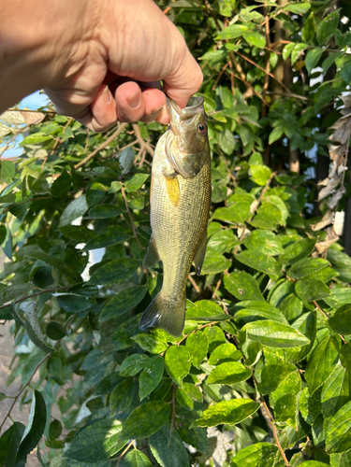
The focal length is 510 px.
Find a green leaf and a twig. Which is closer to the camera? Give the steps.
Green leaf: at (33, 426), depth: about 39.3 cm
Twig: at (130, 218), depth: about 46.4 cm
Depths: 39.3 < 46.4
Closer: green leaf
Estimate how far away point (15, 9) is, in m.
0.285
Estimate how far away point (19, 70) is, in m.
0.305
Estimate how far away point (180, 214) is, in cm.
39.2
